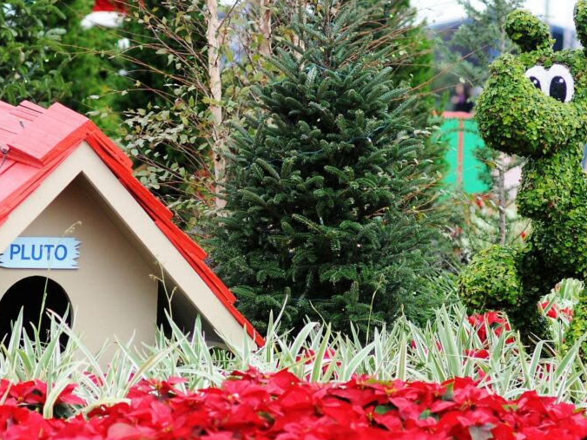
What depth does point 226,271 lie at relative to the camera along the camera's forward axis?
469 centimetres

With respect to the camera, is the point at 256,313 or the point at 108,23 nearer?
the point at 256,313

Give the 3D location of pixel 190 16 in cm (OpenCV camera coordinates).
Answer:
(-66, -132, 640)

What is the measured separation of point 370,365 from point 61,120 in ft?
5.08

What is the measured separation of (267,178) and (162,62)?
13.7 feet

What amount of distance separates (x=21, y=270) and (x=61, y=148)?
0.54 metres

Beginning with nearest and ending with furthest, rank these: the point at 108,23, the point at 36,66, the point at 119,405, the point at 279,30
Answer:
the point at 119,405, the point at 279,30, the point at 36,66, the point at 108,23

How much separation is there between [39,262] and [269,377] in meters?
1.04

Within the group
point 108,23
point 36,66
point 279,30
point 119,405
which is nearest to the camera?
point 119,405

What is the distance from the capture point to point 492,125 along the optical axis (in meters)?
4.06

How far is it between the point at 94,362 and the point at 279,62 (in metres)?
1.77

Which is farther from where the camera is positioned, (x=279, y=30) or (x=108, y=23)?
(x=108, y=23)

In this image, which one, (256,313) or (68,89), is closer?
(256,313)

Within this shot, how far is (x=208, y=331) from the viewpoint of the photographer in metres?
4.16

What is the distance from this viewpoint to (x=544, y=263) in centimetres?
439

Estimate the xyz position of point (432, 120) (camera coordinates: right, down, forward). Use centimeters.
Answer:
(98, -70, 703)

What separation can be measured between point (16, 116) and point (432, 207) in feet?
8.72

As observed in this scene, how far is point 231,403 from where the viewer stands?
10.1ft

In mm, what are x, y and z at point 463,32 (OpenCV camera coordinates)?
(1223, -1353, 7217)

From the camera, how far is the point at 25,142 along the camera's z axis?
357cm

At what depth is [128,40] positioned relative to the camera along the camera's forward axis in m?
7.82

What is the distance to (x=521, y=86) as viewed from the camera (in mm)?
4016

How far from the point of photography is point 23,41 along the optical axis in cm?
698
